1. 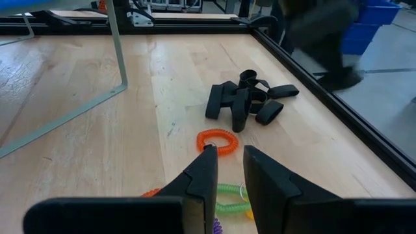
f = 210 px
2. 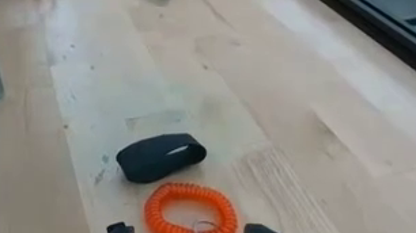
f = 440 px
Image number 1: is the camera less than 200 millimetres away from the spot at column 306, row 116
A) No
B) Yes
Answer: A) No
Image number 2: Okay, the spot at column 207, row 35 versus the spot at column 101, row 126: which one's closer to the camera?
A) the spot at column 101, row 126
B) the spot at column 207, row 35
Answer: A) the spot at column 101, row 126
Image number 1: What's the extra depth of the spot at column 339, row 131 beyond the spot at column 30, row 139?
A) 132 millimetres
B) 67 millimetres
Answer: B) 67 millimetres
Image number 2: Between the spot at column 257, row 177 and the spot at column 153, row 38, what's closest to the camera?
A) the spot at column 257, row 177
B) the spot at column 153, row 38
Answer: A) the spot at column 257, row 177
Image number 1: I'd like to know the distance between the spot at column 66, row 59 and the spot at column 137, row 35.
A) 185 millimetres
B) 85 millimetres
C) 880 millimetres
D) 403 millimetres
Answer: A) 185 millimetres
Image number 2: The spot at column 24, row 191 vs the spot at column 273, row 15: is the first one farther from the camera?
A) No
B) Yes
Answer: A) No
